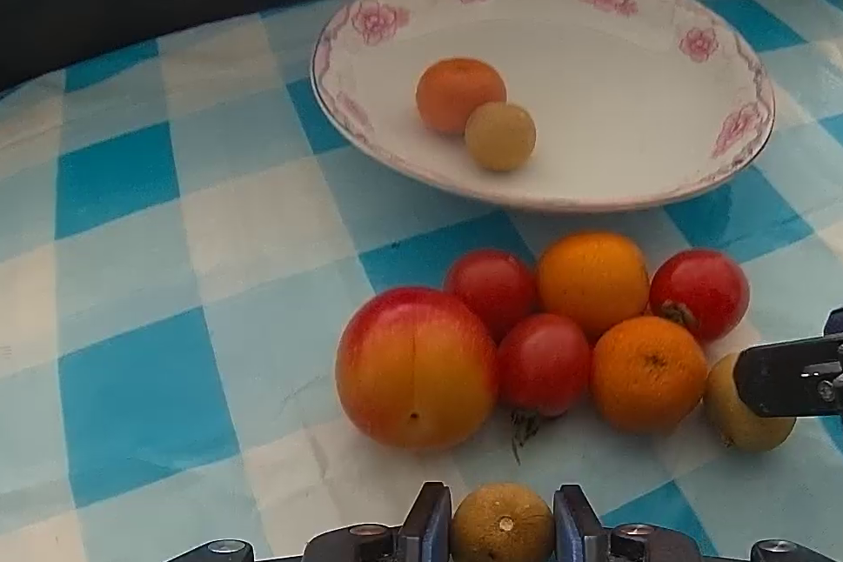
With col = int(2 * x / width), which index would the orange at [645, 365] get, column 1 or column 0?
column 1
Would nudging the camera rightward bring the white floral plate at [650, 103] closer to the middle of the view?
yes
